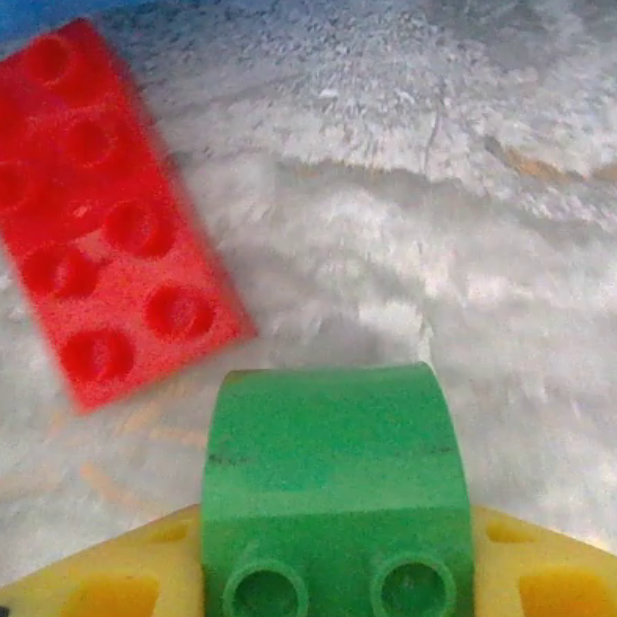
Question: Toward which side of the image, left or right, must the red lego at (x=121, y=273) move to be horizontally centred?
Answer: right

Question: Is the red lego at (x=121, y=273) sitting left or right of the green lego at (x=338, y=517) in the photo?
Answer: left

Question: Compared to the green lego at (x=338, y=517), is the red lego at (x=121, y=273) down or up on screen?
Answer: up

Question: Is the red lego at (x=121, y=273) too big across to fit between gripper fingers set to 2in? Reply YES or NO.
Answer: NO

